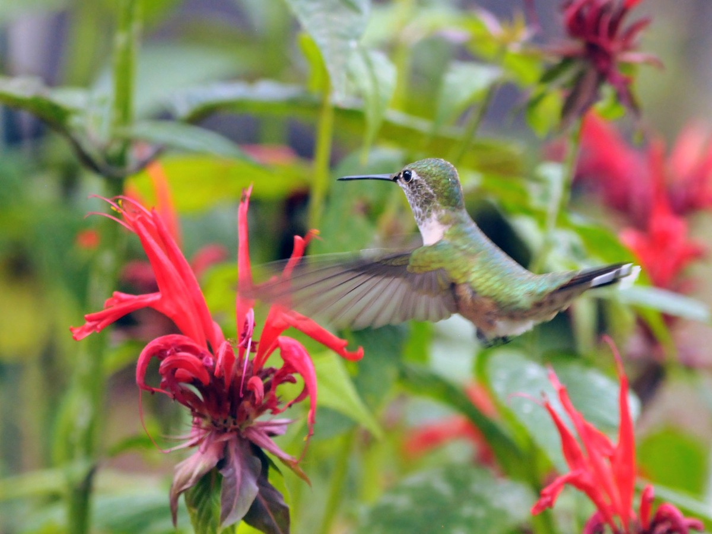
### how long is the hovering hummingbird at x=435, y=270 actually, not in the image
0.085 m.

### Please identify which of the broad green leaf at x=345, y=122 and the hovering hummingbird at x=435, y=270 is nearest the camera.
The hovering hummingbird.

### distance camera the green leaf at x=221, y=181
0.385 m.

